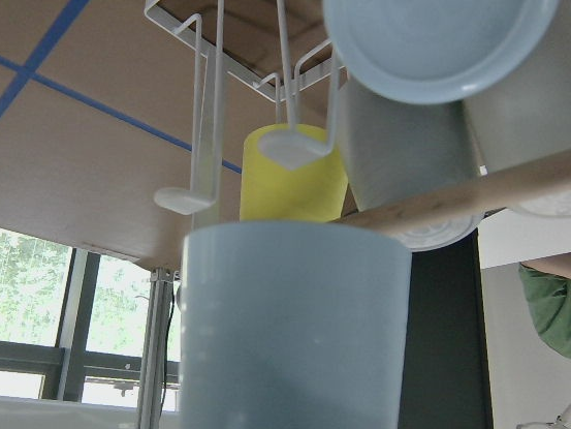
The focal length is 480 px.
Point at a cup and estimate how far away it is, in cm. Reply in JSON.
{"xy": [294, 317], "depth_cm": 10.2}
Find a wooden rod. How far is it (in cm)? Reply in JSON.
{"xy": [544, 176], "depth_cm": 16.0}
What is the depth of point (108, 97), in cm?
41.0
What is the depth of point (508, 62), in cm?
11.9
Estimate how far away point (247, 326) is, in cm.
10.4
